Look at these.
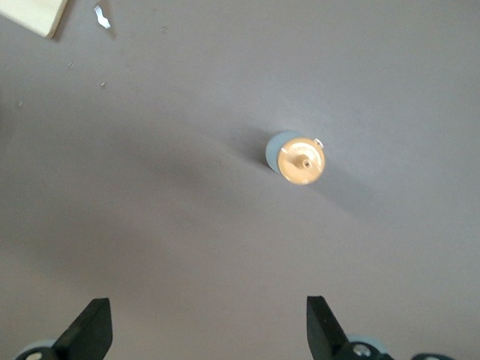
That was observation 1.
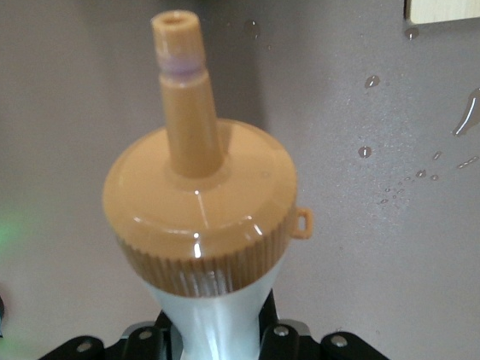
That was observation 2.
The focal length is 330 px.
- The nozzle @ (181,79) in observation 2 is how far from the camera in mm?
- Roughly 88 mm.
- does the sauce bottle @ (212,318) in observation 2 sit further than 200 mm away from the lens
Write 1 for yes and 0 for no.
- 0
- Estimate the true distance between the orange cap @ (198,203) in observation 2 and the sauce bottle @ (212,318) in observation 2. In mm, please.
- 40 mm or so.
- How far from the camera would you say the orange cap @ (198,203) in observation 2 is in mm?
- Looks like 90 mm.
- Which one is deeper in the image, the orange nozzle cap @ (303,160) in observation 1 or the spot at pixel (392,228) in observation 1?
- My answer is the spot at pixel (392,228) in observation 1.
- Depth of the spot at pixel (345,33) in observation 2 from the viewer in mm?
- 270 mm.
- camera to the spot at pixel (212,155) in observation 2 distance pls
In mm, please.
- Around 94 mm.
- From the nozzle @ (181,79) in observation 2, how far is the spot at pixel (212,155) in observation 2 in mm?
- Roughly 22 mm.
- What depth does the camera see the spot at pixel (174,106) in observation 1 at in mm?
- Looks like 533 mm.
